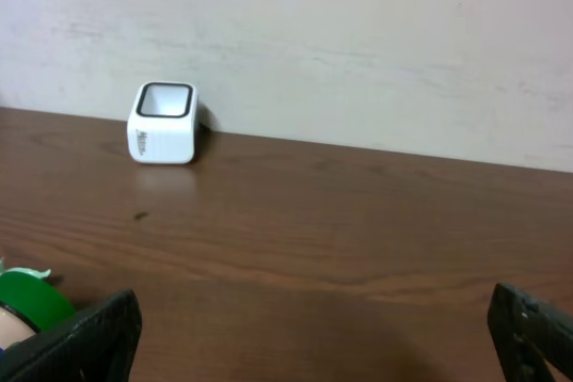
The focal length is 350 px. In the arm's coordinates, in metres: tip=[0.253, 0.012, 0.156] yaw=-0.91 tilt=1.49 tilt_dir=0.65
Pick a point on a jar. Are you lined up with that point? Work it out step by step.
Jar: pixel (18, 305)
Spot straight below the gripper: below the picture
Error right in the picture ≈ -0.168 m
Error up in the picture ≈ 0.079 m
Picture right, in the arm's axes = (cos(yaw), sin(yaw)) = (cos(-0.91), sin(-0.91)) = (0.614, -0.790)
Picture up, in the arm's axes = (-sin(yaw), cos(yaw)) = (0.790, 0.614)
Move = error right · picture right + error up · picture up = -0.168 · (0.614, -0.790) + 0.079 · (0.790, 0.614) = (-0.041, 0.181) m
Target = tip + move = (0.253, 0.012) + (-0.041, 0.181) = (0.212, 0.193) m
Distance to move = √((-0.041)² + 0.181²) = 0.186 m
Lined up (within 0.02 m)? 0.186 ≥ 0.02, so no
